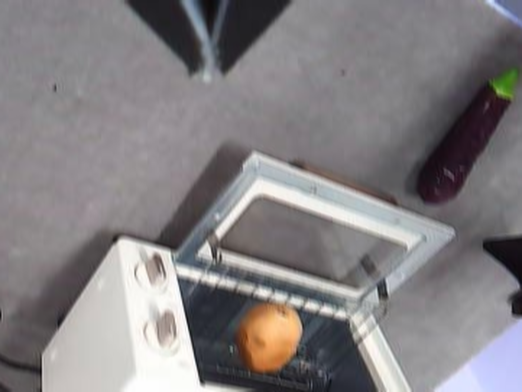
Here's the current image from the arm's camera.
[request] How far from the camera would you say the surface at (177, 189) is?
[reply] 27.3 inches
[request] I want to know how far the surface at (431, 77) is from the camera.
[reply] 26.8 inches
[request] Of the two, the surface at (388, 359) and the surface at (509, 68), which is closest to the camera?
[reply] the surface at (509, 68)
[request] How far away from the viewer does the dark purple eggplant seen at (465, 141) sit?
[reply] 27.9 inches
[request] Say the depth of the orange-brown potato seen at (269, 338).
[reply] 26.5 inches
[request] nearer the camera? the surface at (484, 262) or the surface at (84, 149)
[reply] the surface at (84, 149)
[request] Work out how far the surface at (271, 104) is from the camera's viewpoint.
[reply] 25.7 inches
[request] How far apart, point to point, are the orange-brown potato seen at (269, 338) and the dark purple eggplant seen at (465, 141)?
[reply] 11.5 inches
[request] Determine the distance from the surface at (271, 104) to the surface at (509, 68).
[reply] 9.9 inches
